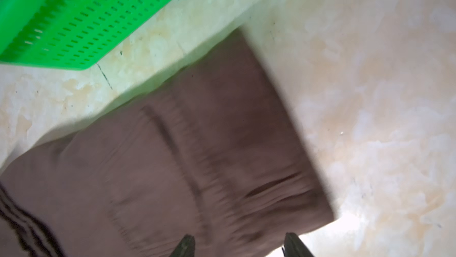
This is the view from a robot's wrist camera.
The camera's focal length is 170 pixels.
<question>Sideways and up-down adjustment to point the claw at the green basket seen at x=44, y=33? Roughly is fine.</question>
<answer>Left by 15cm and up by 11cm.</answer>
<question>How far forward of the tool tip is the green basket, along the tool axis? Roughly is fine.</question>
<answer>Around 10cm.</answer>
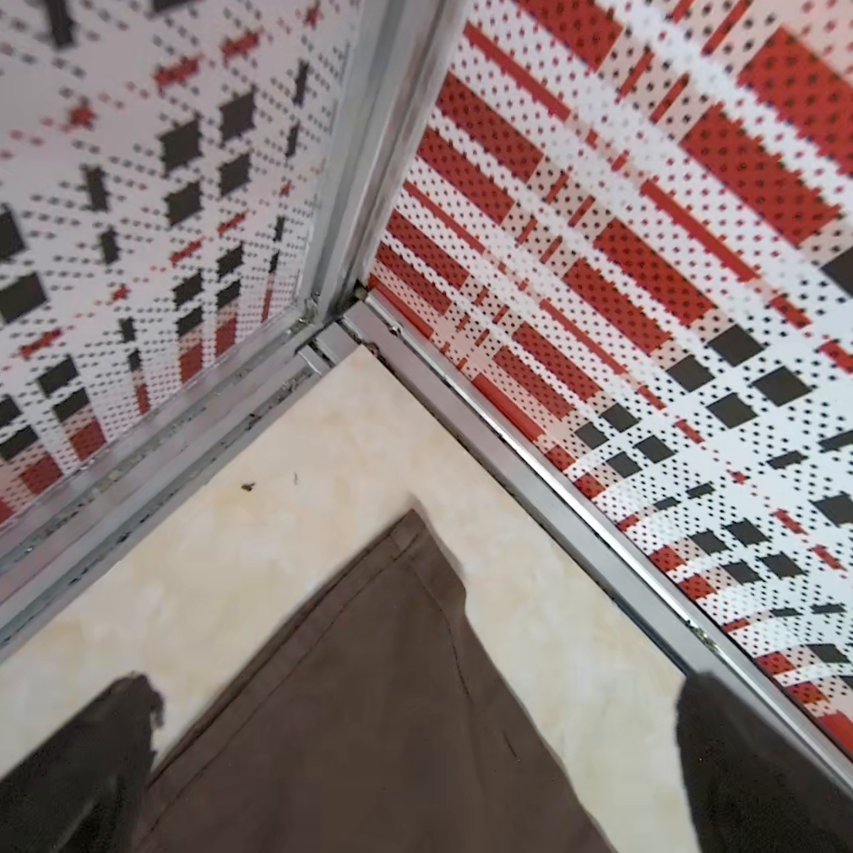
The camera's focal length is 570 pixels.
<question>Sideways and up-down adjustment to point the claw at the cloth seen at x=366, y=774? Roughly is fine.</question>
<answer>Left by 2cm and down by 23cm.</answer>
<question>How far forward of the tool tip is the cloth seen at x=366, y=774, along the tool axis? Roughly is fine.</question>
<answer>Around 13cm.</answer>
